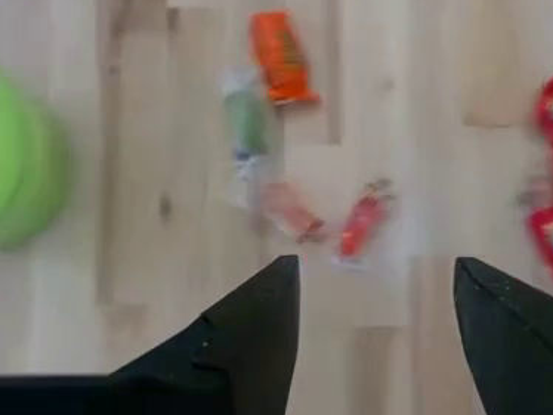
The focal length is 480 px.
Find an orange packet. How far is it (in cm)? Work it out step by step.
Pixel: (277, 47)
Endpoints: (260, 66), (302, 52)
Apparent size = √((302 − 260)² + (66 − 52)²) = 44 px
Physical size ≈ 3.2 cm
Distance from the camera = focal length × physical size / apparent size = 480 × 3.2 / 44 = 34.9 cm
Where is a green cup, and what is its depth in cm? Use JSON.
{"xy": [0, 203], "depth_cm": 26.0}
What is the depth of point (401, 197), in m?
0.343
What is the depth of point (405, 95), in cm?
35.4
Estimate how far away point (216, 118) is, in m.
0.351
